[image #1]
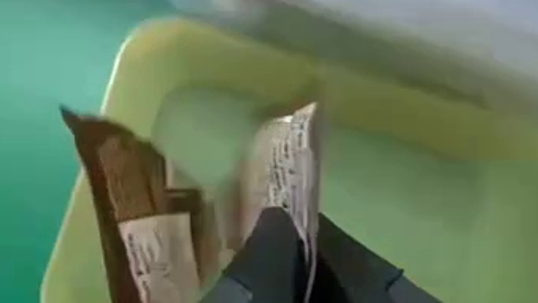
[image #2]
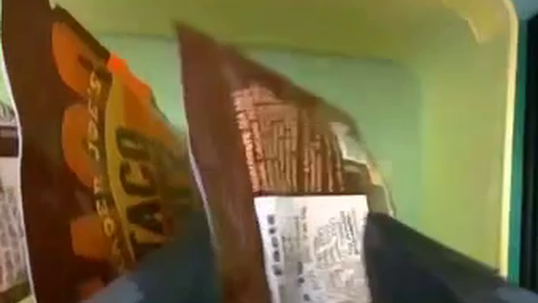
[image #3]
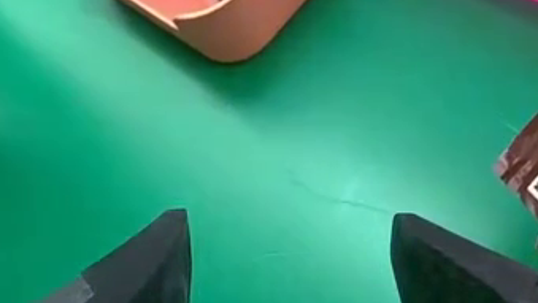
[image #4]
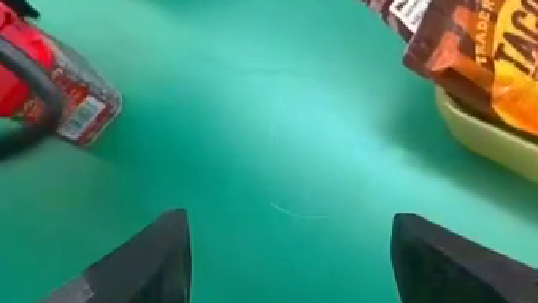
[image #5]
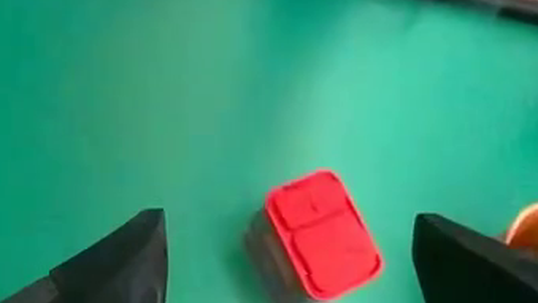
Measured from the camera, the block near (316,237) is 28.0 cm away.
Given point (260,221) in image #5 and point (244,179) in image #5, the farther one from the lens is point (244,179) in image #5.
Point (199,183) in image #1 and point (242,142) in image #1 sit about 3.0 cm from each other.
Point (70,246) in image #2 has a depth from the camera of 11.9 cm.
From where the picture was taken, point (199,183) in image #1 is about 25.7 cm away.
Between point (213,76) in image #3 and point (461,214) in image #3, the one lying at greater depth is point (213,76) in image #3.
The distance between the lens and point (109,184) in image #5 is 35.5 cm.
